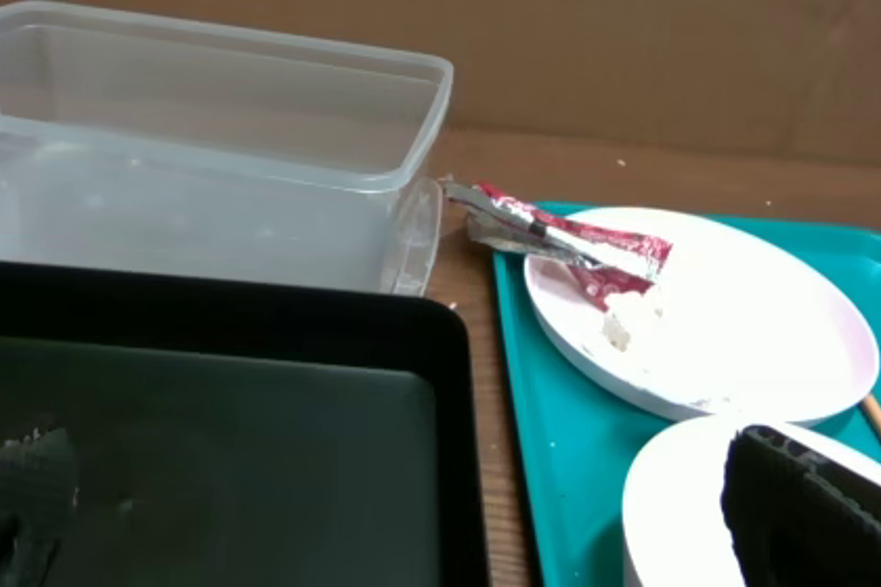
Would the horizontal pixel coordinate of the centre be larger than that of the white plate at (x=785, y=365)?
No
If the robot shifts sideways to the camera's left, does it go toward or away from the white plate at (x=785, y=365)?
Away from
